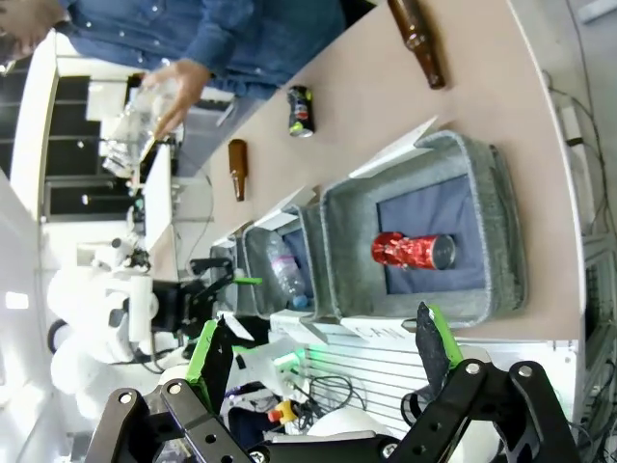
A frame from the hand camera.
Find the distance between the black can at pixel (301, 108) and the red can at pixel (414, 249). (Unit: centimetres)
42.4 centimetres

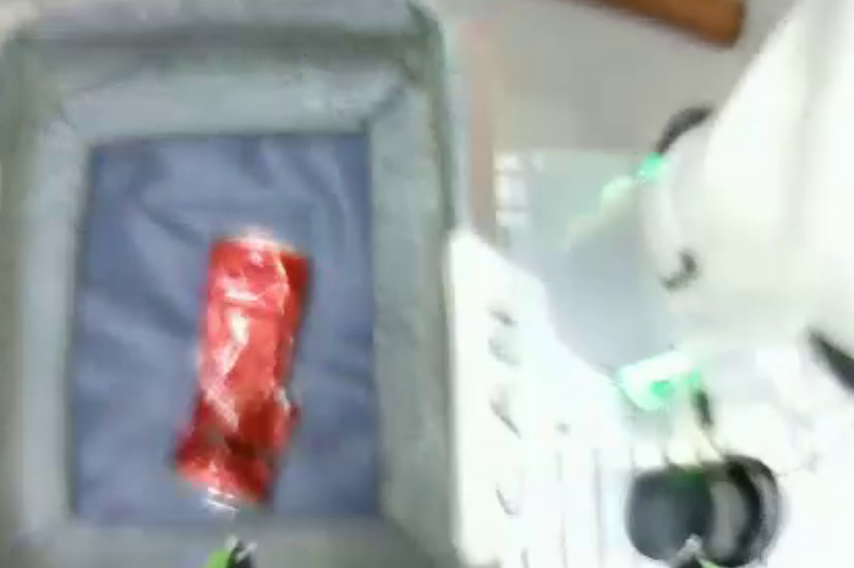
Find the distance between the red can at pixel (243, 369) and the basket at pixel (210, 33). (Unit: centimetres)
16.8 centimetres

